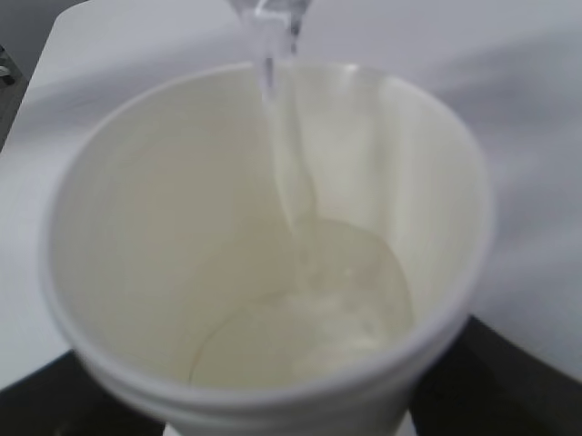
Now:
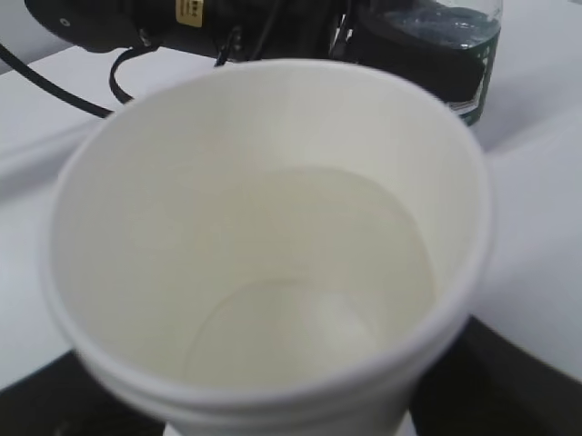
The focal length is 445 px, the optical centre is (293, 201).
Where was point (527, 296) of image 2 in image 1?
out of view
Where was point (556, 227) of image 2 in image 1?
out of view
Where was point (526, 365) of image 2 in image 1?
on the gripper
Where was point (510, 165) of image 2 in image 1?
out of view
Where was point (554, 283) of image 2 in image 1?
out of view
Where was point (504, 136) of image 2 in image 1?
out of view
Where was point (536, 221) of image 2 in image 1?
out of view
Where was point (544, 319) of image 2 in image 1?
out of view
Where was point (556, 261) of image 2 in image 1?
out of view
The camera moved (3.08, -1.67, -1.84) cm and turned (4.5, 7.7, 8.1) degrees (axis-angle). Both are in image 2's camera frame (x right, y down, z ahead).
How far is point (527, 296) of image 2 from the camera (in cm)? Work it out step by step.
In image 1: out of view, so can't triangulate
Depth ≈ 22.0 cm
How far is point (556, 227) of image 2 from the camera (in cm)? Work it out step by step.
In image 1: out of view, so can't triangulate
Depth ≈ 24.3 cm
